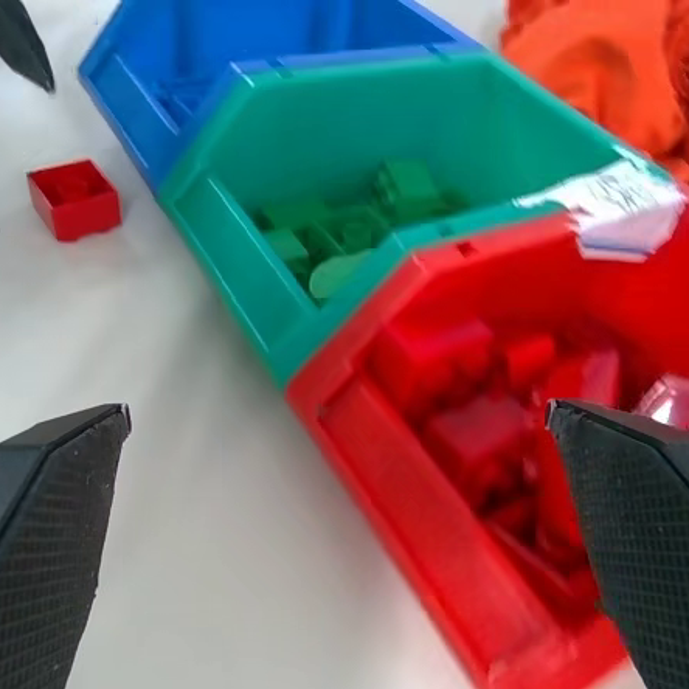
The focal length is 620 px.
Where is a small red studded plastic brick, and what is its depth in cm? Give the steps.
Location: (75, 200)
Endpoints: (66, 165), (84, 235)
Size in pixels = sqrt((84 - 66)^2 + (235 - 165)^2) = 72 px
Physical size: about 3.5 cm
Depth = focal length * physical size / size in pixels = 620 * 3.5 / 72 = 30.1 cm
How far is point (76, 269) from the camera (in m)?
0.295
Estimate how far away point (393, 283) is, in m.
0.197
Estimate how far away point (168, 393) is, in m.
0.251
